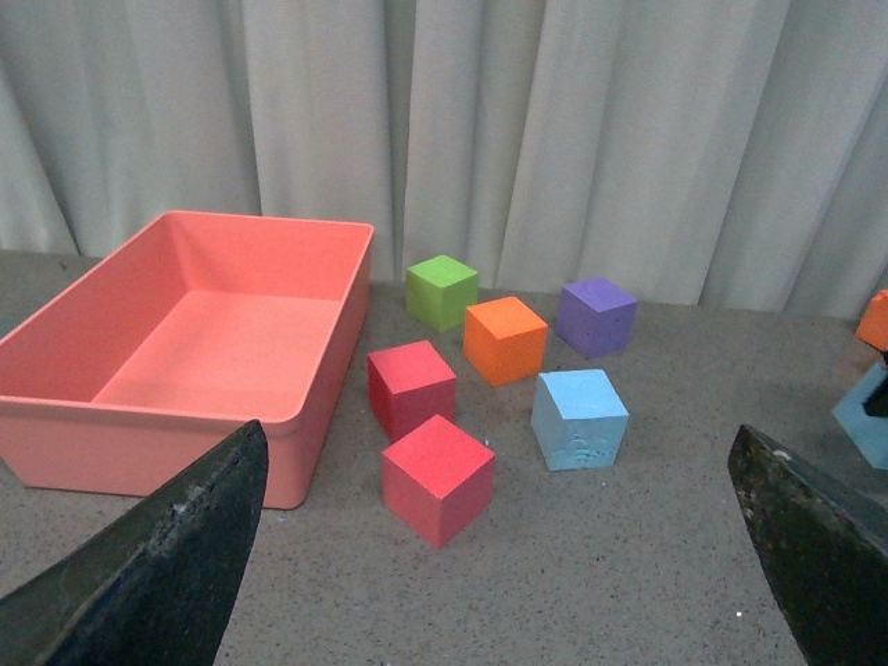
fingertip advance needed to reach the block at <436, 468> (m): 0.212
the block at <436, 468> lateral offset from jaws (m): left 0.015
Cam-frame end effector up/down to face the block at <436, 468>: down
